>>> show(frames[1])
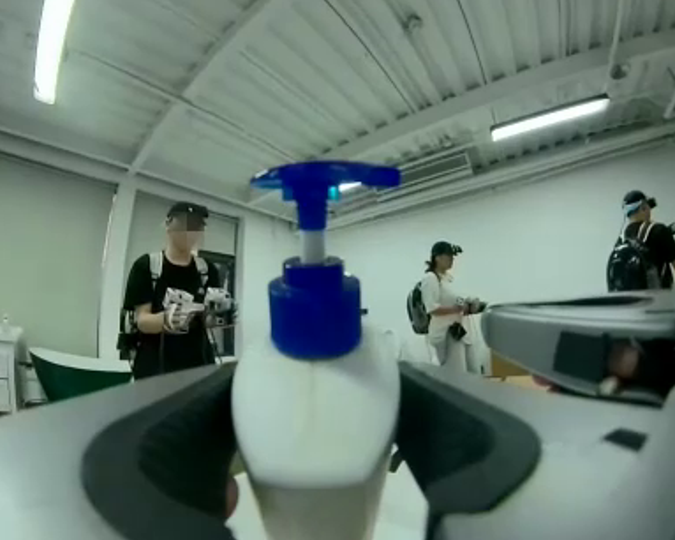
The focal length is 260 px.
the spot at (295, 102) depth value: 2.07 m.
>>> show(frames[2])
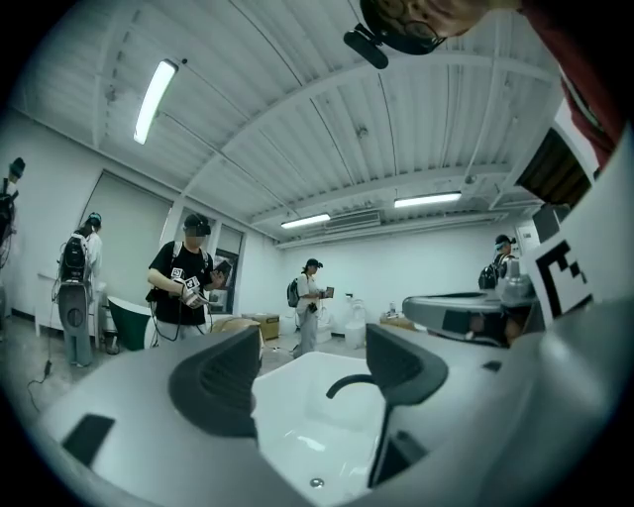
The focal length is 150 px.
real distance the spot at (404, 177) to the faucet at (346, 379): 2.65 m.
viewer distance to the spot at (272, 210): 3.25 m.
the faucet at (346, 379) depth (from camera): 0.33 m.
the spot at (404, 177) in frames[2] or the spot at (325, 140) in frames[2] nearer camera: The spot at (325, 140) in frames[2].
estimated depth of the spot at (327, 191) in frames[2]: 2.66 m.
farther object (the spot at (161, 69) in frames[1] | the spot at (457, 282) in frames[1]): The spot at (457, 282) in frames[1].
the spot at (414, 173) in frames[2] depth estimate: 1.96 m.
